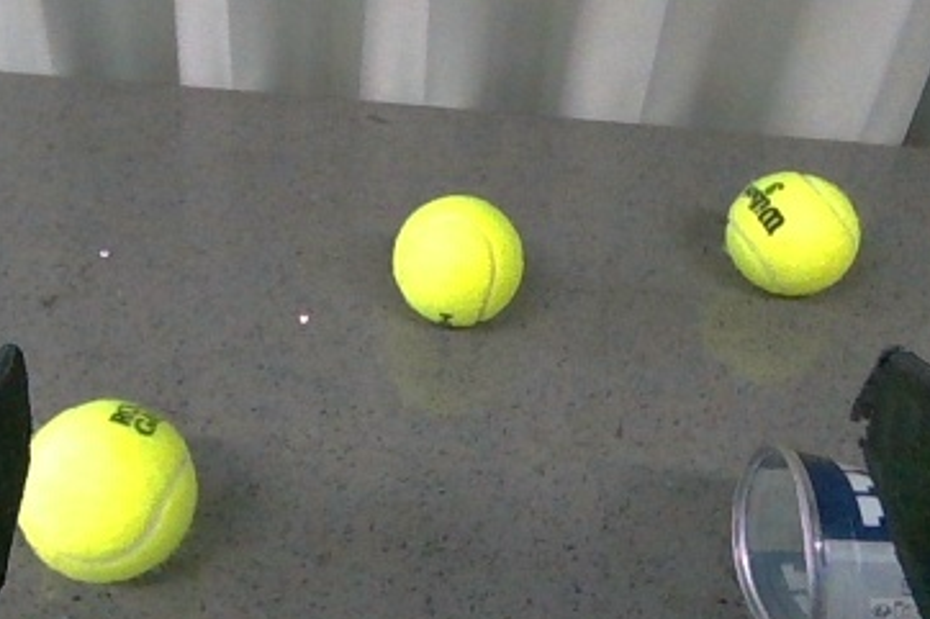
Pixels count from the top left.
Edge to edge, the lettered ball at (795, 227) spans 7 cm.
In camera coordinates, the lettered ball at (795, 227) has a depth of 54 cm.
